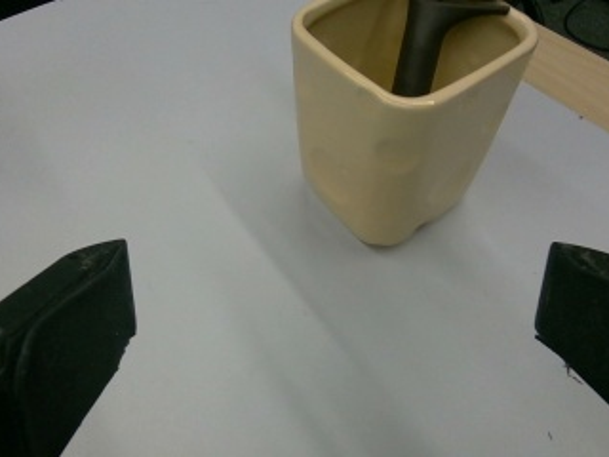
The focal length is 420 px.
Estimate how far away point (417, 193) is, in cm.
19.3
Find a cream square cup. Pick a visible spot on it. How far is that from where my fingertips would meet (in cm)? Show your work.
Where the fingertips would meet: pixel (330, 252), depth ≈ 11.2 cm
Cream square cup: pixel (392, 147), depth ≈ 16.3 cm
Forward = object depth - fingertip depth = 16.3 - 11.2 = 5.1 cm
Right of the fingertips ≈ 2.8 cm
Down from the fingertips ≈ -3.8 cm
Distance = √(forward² + right² + down²) = √(5.1² + 2.8² + (-3.8)²) = 6.9 cm
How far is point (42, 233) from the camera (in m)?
0.260
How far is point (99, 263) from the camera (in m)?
0.077
